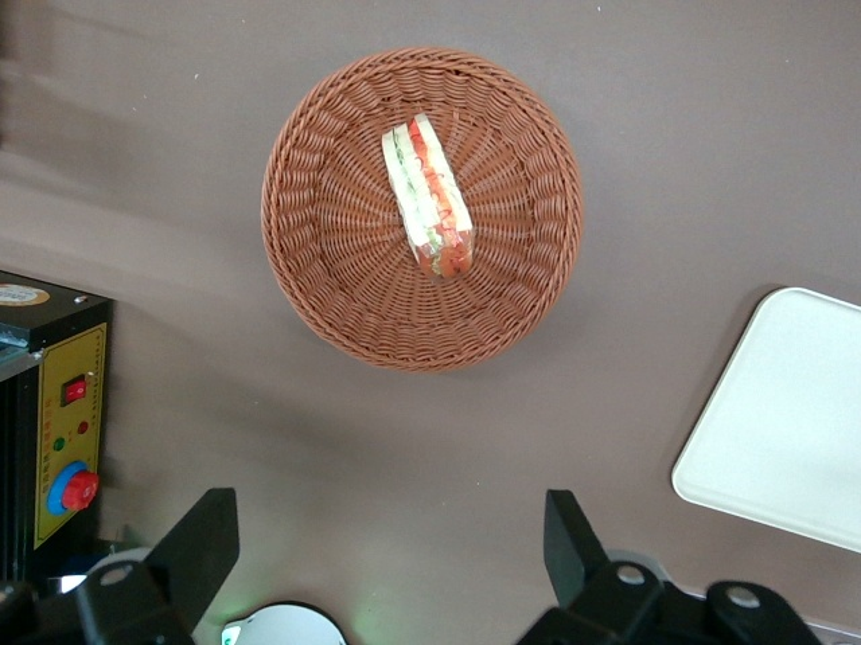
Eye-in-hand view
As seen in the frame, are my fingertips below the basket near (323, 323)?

yes

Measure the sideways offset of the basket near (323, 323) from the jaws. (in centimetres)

left 9.3

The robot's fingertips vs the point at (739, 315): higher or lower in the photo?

lower

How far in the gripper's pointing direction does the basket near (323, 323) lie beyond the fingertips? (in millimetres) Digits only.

348

